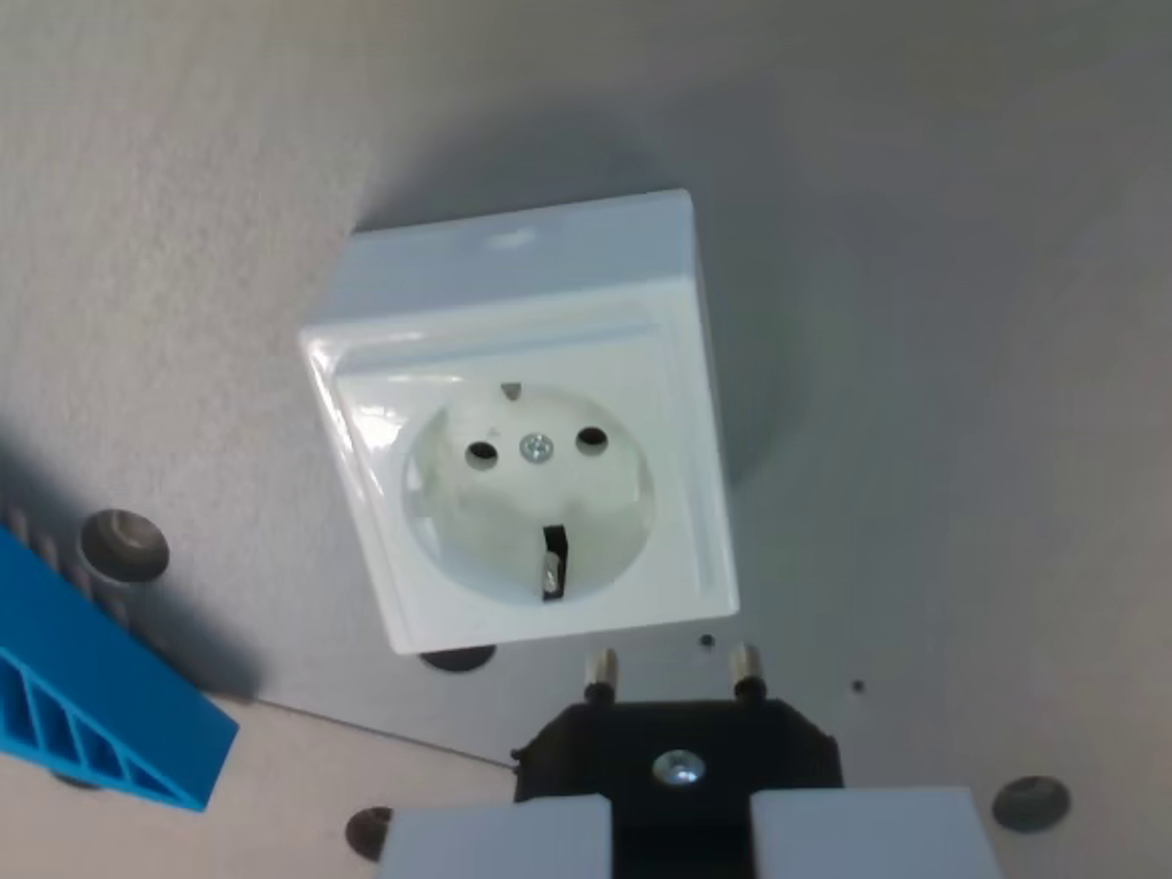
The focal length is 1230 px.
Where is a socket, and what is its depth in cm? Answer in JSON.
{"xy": [510, 364], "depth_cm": 18.3}
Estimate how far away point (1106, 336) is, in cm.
23.4
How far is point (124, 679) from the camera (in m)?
0.25
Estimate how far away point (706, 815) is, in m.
0.11
